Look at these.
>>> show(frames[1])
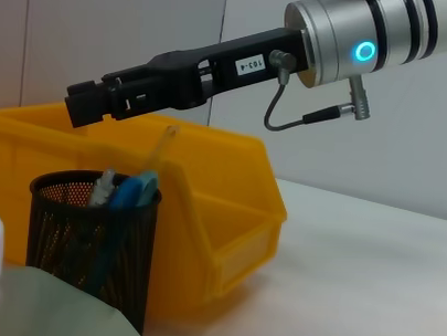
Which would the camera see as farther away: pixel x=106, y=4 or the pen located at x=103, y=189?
Pixel x=106, y=4.
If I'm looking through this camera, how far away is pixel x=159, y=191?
44.4 cm.
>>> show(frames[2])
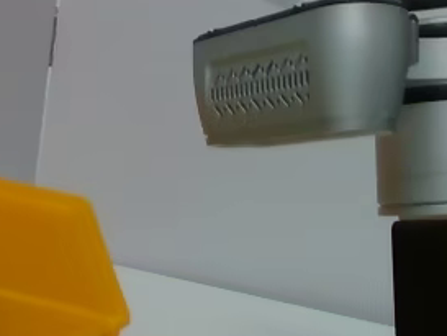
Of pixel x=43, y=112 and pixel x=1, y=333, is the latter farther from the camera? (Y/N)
N.
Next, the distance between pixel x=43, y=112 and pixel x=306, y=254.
26.8 cm.
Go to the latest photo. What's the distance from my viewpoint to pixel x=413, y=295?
36.8 cm.
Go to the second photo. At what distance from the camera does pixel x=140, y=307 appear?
77.6 cm.
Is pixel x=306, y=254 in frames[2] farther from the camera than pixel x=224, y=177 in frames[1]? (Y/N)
Y.
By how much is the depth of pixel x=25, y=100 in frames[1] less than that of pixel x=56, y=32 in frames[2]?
30.5 cm.
